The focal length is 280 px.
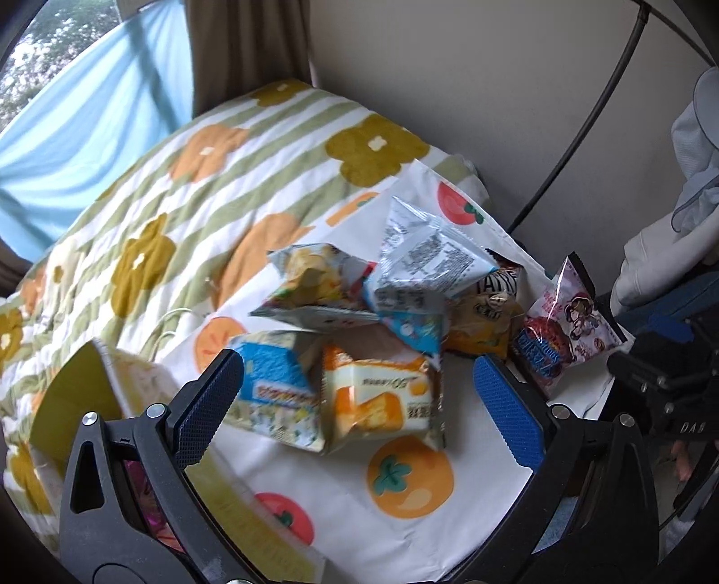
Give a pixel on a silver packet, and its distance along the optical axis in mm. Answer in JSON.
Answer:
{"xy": [423, 265], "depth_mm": 196}

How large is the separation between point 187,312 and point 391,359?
1.433 feet

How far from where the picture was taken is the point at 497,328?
0.245 meters

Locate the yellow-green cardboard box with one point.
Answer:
(77,404)

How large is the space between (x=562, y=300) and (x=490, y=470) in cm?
19.1

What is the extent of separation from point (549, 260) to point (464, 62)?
683 millimetres

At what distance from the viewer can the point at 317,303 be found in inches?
9.85

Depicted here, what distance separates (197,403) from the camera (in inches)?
2.79

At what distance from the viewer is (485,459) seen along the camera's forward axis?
0.221m

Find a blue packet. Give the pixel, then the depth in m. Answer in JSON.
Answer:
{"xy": [274, 395], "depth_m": 0.194}

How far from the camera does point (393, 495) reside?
210mm

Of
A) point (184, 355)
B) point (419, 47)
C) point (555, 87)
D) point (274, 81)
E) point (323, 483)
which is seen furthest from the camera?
point (274, 81)

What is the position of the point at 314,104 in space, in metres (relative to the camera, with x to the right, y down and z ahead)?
(-0.161, -0.590, 0.822)

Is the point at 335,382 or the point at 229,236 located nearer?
the point at 335,382

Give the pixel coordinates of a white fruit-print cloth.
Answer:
(405, 530)

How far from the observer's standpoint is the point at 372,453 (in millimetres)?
233

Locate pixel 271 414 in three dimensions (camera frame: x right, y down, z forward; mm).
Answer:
(-70, 110, 190)

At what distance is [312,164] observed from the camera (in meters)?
0.679

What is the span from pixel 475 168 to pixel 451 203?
0.573m

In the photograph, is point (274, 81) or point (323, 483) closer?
point (323, 483)

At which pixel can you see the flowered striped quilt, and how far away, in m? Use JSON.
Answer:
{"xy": [202, 180], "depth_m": 0.681}

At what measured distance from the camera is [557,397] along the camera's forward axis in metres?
0.241

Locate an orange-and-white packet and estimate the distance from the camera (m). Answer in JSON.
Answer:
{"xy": [378, 404], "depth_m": 0.210}
